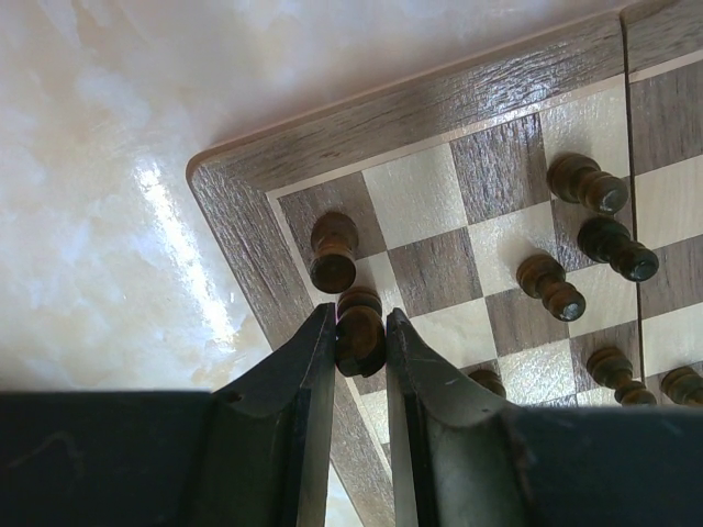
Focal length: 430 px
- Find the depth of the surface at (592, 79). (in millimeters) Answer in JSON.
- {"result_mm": 132}
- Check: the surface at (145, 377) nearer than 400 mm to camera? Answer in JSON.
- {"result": true}
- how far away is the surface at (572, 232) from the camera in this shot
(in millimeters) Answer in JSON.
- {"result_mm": 154}
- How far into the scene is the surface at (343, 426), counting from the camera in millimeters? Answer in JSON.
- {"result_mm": 191}
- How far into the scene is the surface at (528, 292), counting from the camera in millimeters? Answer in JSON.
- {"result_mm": 155}
